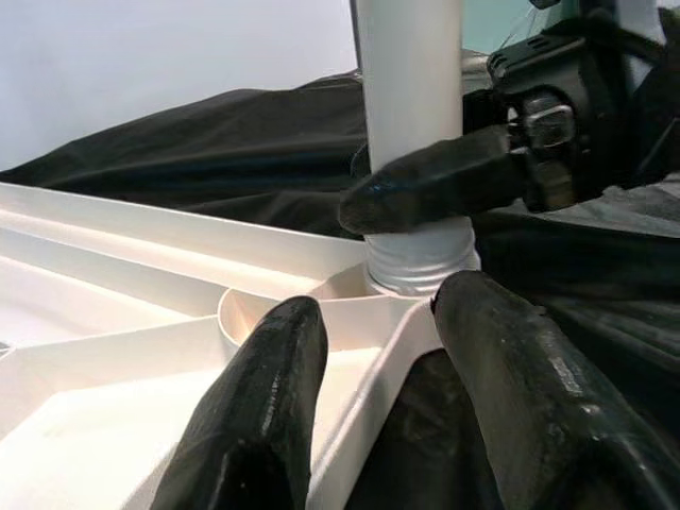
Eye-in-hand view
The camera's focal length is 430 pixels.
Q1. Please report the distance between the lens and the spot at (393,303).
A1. Approx. 17 cm

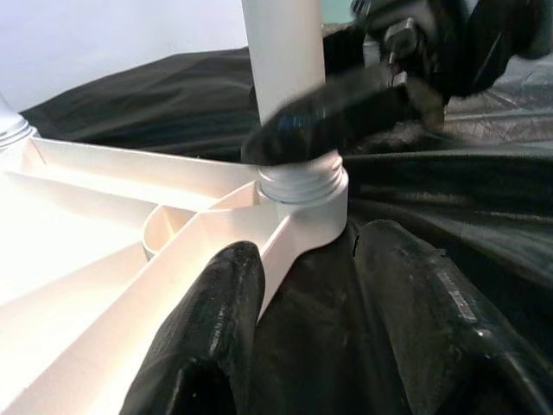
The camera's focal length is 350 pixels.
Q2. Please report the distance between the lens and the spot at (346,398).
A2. Approx. 13 cm

